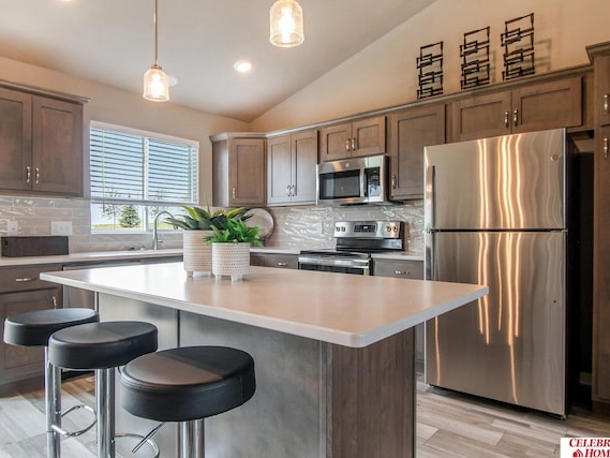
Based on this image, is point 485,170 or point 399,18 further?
point 399,18

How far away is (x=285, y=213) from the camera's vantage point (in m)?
4.80

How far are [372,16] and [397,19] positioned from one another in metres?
0.30

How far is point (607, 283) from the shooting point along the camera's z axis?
2429mm

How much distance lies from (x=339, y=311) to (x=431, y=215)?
2025mm

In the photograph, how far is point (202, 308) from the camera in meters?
1.18

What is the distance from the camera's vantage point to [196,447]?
136cm

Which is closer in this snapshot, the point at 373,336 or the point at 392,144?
the point at 373,336

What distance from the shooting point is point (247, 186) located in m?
4.54

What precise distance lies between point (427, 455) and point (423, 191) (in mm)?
1799

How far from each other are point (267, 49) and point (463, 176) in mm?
2214

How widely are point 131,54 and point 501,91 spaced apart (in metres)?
2.98

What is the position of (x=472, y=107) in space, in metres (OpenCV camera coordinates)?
(1.25, -0.91, 3.09)

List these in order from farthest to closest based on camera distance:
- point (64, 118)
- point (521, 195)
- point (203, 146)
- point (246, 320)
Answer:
point (203, 146) → point (64, 118) → point (521, 195) → point (246, 320)

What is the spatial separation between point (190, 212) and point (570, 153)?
2.37 metres

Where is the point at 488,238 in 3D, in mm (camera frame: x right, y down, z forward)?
(1182, 62, 2668)

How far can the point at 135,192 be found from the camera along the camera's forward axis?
4.06 meters

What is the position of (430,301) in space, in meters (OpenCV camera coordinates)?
(0.37, 0.22, 1.23)

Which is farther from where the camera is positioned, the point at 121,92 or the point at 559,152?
the point at 121,92

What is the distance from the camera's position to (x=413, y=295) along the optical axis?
1362 mm

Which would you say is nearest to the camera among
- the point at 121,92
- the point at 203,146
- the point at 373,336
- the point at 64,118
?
the point at 373,336

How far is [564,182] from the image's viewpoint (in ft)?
7.96

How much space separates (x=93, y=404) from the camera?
2614 mm
